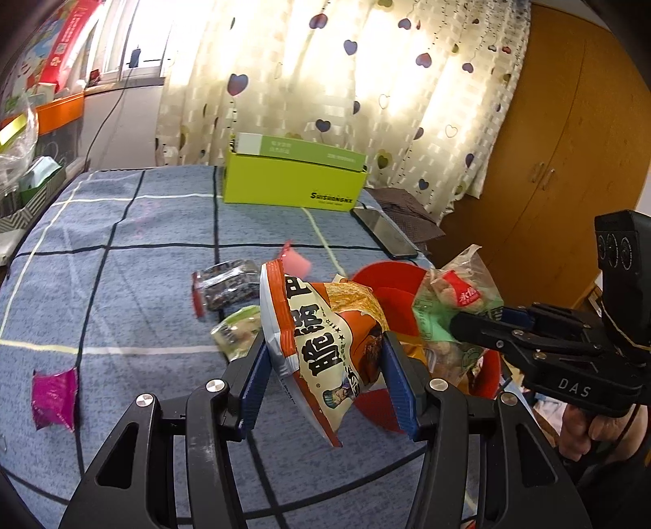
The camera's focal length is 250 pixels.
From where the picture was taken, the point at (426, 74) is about 23.2 inches away.
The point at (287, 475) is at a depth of 5.9 inches.
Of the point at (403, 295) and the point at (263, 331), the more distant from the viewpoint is the point at (403, 295).
